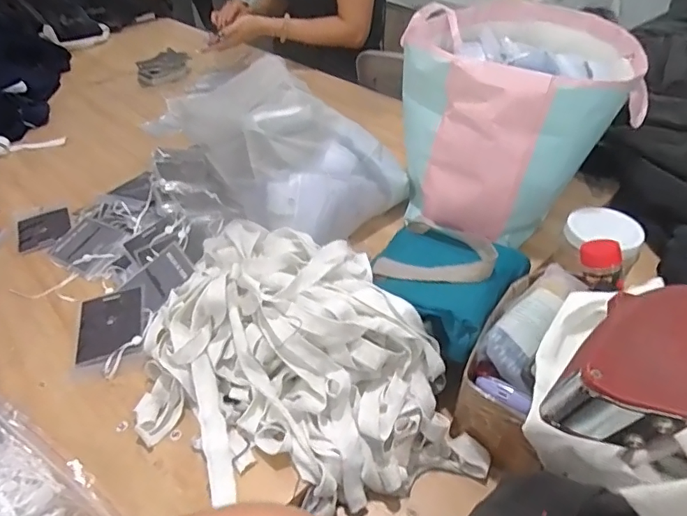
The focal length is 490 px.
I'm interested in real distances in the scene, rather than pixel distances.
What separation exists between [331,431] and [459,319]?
0.174 m

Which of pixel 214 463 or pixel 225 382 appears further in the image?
pixel 225 382

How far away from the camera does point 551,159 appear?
25.12 inches

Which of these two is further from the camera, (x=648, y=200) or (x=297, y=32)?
(x=297, y=32)

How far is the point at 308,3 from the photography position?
4.368 feet

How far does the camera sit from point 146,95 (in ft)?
4.250

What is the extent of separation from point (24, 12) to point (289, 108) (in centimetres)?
115.4

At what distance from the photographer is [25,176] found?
0.923 metres

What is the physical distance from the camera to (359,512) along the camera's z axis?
19.31 inches

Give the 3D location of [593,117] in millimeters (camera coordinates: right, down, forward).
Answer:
(312, -176, 611)

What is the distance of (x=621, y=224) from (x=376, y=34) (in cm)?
100.8

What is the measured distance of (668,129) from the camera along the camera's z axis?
773 millimetres

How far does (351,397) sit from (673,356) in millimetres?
319

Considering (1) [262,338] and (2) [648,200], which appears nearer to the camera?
(1) [262,338]

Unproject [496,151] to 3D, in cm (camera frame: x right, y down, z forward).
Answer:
(19.8, -13.9, 63.5)

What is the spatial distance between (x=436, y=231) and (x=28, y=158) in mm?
856

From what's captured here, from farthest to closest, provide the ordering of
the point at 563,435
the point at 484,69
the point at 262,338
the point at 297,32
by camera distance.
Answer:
the point at 297,32, the point at 484,69, the point at 262,338, the point at 563,435

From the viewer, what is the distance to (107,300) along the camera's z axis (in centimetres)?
64.6

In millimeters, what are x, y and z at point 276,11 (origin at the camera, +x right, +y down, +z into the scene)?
(-201, -742, 1451)

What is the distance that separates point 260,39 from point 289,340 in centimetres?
105.6

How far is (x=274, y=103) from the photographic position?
75.0cm

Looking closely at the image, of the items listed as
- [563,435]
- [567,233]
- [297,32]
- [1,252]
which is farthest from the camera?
[297,32]

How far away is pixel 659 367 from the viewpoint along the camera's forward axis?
0.754 feet
